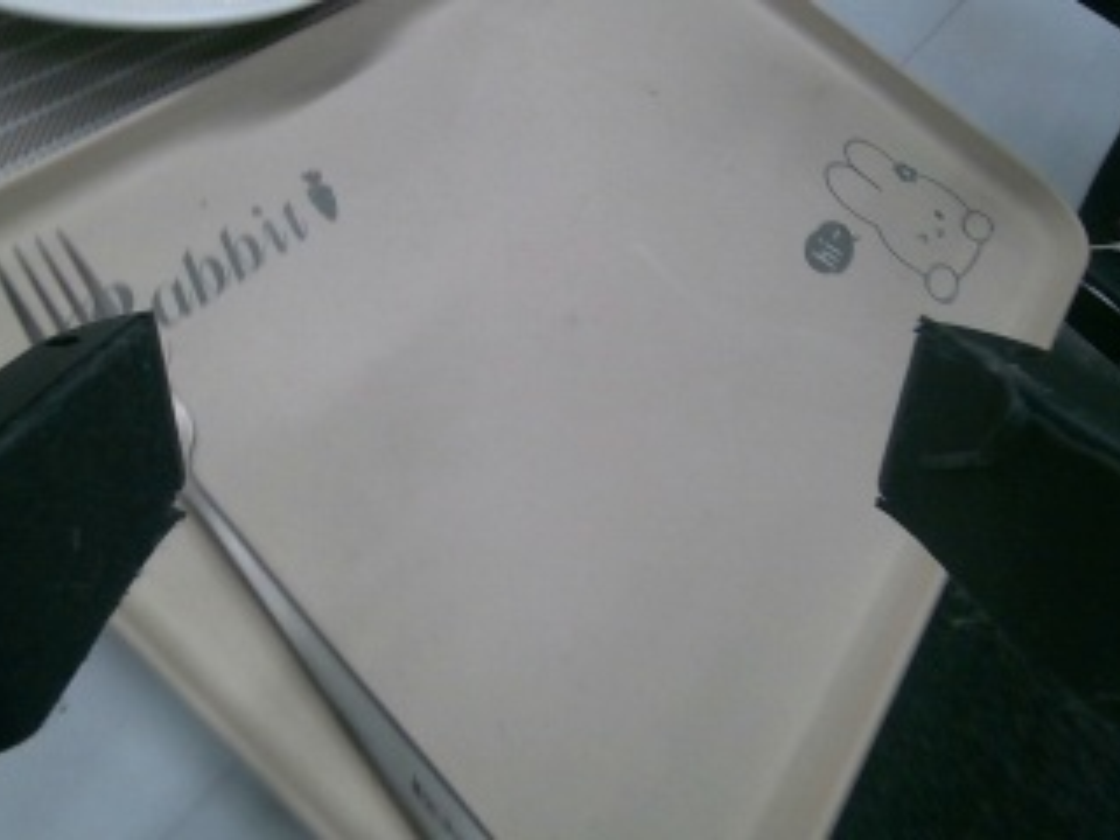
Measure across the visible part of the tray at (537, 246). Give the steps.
Physical span ≈ 27.2 cm
Edge pixels: (193, 88), (925, 617)
Span in pixels = √((925 − 193)² + (617 − 88)²) = 903 px
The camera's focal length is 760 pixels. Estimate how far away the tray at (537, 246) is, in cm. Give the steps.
Distance = focal length × physical span / span in pixels = 760 × 27.2 / 903 = 22.9 cm
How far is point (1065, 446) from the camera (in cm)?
6.6
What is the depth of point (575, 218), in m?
0.263
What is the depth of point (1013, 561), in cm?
7.2
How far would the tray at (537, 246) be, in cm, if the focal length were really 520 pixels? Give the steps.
Distance = focal length × physical span / span in pixels = 520 × 27.2 / 903 = 15.7 cm
